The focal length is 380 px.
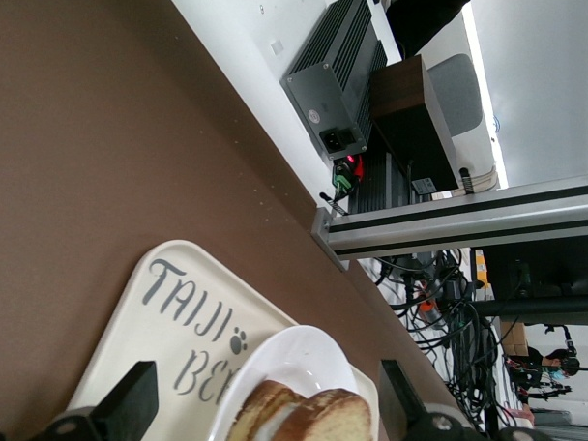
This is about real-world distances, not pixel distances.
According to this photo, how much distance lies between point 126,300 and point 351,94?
335mm

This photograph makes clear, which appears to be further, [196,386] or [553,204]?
[553,204]

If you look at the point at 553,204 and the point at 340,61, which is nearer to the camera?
the point at 553,204

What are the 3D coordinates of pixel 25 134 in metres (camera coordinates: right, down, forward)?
(-0.131, -0.042, 0.181)

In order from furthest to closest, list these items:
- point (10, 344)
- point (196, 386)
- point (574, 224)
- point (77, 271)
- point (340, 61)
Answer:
point (340, 61), point (574, 224), point (196, 386), point (77, 271), point (10, 344)

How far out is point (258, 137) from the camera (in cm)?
35.5

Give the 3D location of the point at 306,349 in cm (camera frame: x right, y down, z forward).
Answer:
(1.0, 10.9, 31.4)

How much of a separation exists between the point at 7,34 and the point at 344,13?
40.1cm

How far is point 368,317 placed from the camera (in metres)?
0.513

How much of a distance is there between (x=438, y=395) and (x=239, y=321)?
0.655 m

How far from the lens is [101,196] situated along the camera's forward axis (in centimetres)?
20.9

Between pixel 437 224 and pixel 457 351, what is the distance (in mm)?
725

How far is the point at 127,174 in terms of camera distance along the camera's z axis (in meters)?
0.226

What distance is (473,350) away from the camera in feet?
3.447

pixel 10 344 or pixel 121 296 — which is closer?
pixel 10 344

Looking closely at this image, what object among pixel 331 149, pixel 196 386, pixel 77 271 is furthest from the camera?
pixel 331 149

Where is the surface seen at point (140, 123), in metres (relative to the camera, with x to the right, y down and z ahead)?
(-0.099, -0.063, 0.241)

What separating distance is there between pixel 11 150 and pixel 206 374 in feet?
0.571

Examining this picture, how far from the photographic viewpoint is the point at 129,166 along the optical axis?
0.748ft

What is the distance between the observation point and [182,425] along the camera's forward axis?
0.750 ft

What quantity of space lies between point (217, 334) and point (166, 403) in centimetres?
5.7

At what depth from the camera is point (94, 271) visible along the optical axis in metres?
0.200

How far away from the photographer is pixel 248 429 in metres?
0.244
